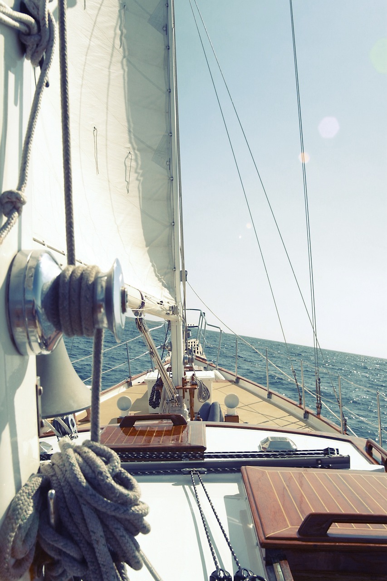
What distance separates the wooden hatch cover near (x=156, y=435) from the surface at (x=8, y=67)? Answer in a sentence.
The distance of the wooden hatch cover near (x=156, y=435) from the surface at (x=8, y=67) is about 1.91 m.

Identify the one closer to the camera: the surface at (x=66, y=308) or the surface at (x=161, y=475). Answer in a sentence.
Between the surface at (x=66, y=308) and the surface at (x=161, y=475), the one that comes first in depth is the surface at (x=66, y=308).

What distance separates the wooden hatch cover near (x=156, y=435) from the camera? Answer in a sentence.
Measured from the camera, the wooden hatch cover near (x=156, y=435) is 2.23 m away.

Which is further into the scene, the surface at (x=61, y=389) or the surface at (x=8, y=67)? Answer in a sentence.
Comparing the surface at (x=8, y=67) and the surface at (x=61, y=389), the more distant object is the surface at (x=61, y=389).

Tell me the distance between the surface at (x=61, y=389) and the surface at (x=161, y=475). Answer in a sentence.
The distance of the surface at (x=61, y=389) from the surface at (x=161, y=475) is about 0.77 m.

